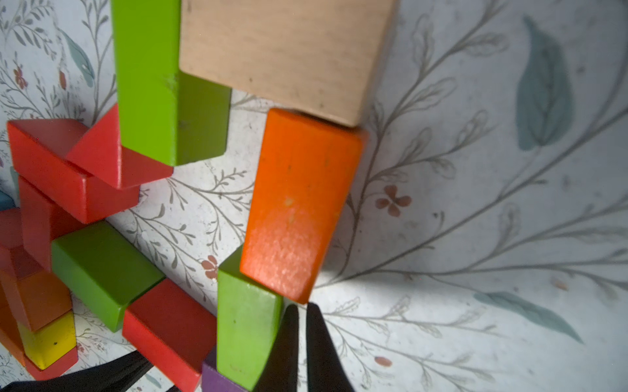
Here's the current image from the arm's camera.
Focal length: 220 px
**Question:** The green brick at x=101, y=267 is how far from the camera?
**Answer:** About 5.4 in.

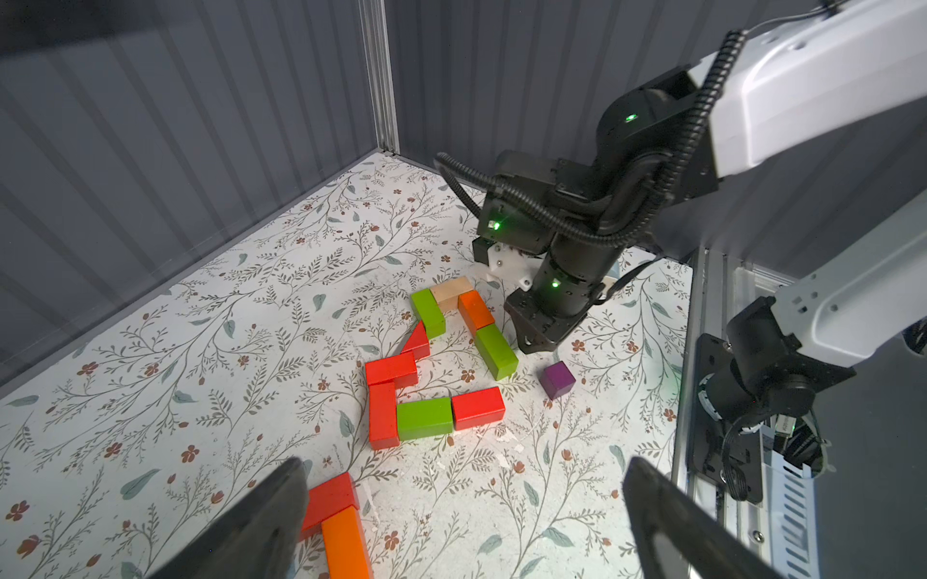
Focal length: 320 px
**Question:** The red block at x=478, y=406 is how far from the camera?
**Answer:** About 14.5 in.

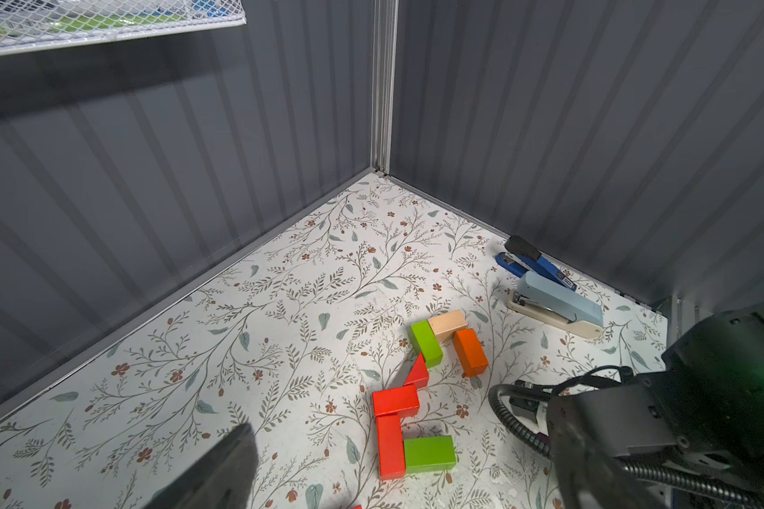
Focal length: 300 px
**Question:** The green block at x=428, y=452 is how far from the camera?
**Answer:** About 14.2 in.

